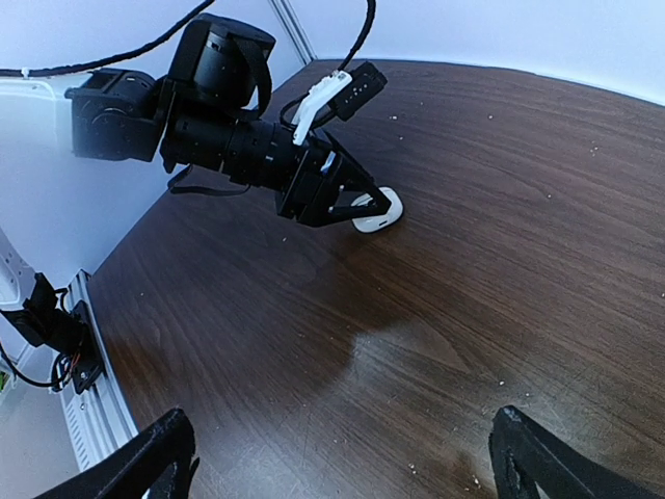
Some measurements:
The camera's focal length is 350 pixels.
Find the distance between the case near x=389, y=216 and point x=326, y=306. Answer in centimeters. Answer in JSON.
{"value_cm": 10.8}
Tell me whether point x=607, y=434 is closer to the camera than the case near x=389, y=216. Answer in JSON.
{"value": true}
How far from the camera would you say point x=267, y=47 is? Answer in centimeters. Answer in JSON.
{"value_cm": 22.9}
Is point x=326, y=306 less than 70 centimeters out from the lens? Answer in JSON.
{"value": true}
